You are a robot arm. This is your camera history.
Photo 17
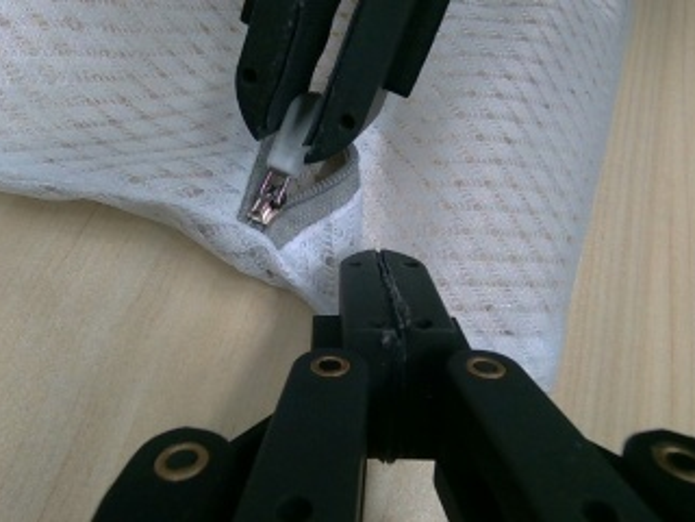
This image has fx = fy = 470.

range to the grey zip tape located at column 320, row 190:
11.0 cm
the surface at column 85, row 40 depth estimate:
12.0 cm
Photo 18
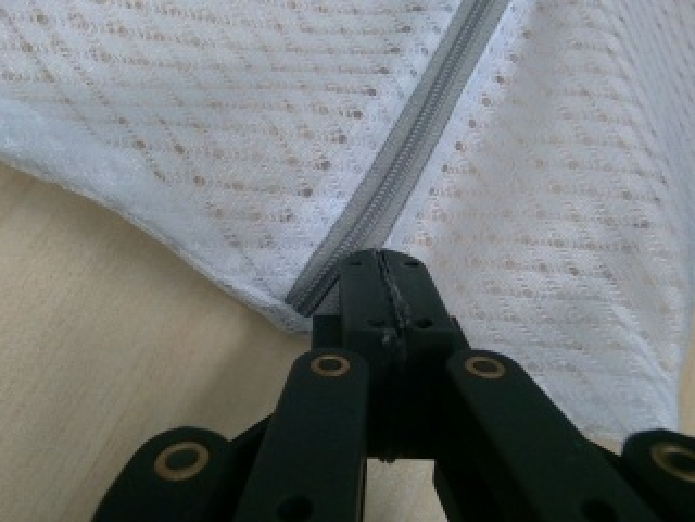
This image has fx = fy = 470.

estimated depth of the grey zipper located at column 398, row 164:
12.5 cm
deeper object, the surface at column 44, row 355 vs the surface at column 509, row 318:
the surface at column 509, row 318
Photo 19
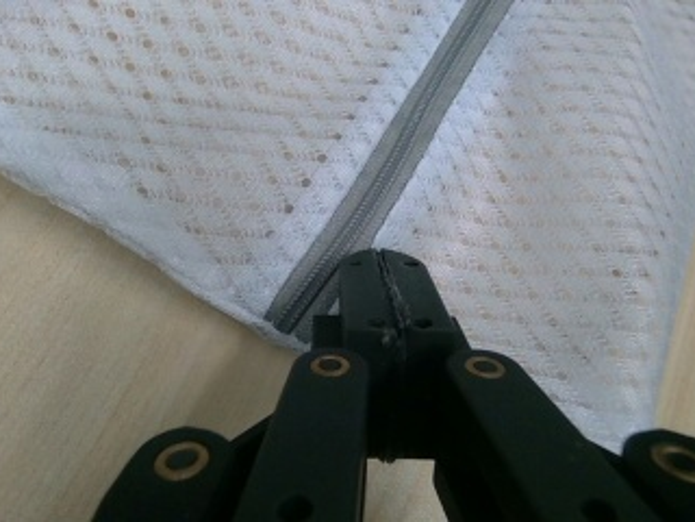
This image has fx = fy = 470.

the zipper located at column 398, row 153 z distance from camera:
12.5 cm
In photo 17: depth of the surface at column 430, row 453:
6.7 cm
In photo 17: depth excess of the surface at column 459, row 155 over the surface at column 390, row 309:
6.5 cm
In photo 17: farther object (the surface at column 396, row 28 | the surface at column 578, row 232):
the surface at column 578, row 232
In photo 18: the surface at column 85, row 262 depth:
10.4 cm
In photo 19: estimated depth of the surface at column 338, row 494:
4.7 cm
